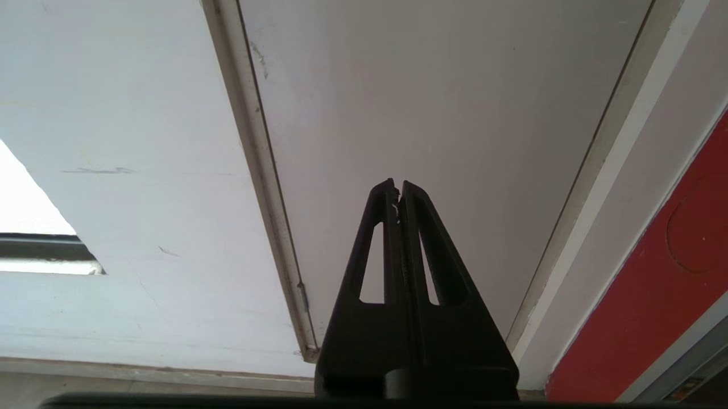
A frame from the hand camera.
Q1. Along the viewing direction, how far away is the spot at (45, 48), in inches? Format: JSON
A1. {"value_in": 19.7}

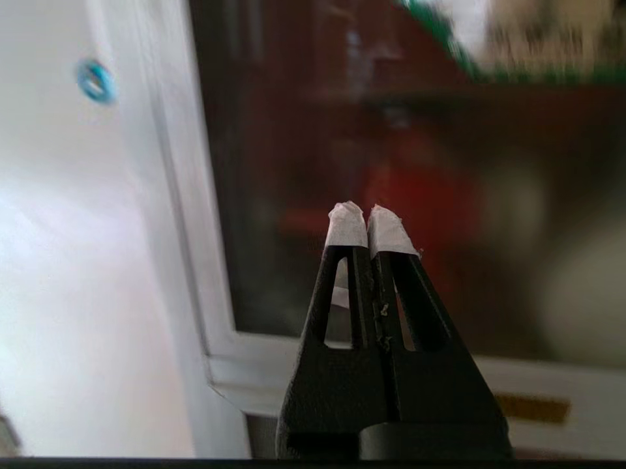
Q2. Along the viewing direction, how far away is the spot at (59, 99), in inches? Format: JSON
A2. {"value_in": 23.4}

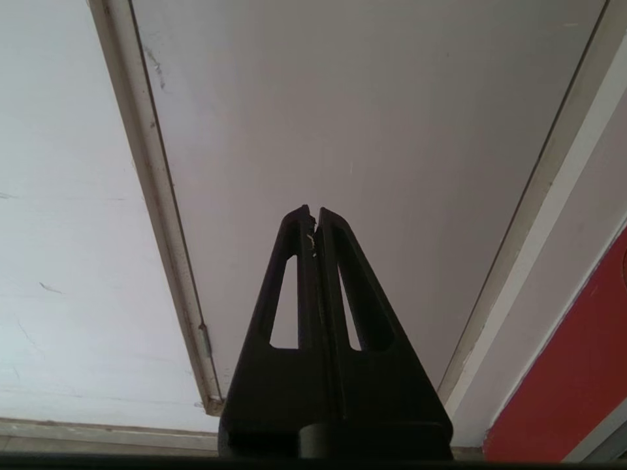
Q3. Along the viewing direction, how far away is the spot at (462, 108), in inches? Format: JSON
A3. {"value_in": 21.2}

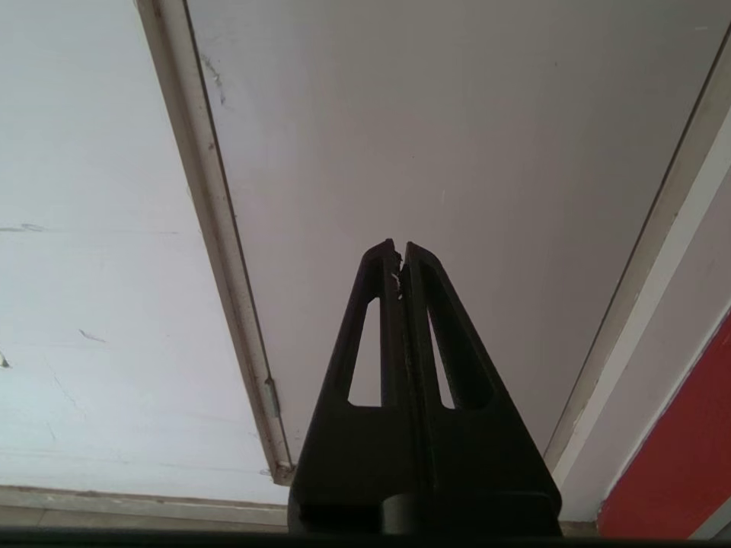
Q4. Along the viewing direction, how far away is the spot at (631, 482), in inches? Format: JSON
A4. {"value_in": 33.6}

